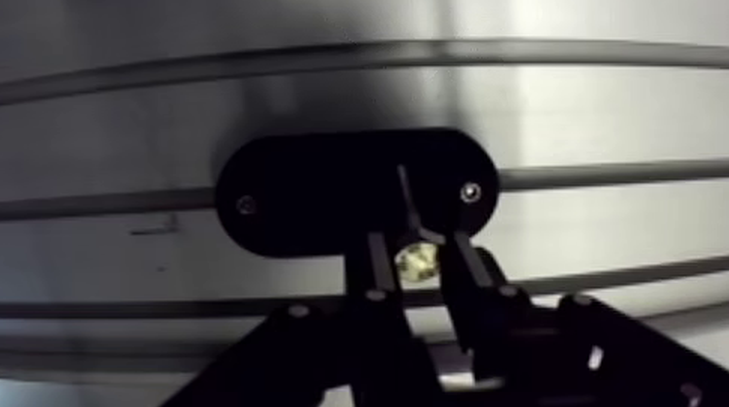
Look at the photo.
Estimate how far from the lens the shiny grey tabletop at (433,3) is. approx. 19.2 cm
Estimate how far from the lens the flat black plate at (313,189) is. approx. 20.5 cm
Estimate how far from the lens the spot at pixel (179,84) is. approx. 19.6 cm
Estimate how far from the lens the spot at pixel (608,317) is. approx. 12.9 cm
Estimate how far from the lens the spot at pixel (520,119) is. approx. 21.1 cm
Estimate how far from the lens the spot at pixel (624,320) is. approx. 12.7 cm
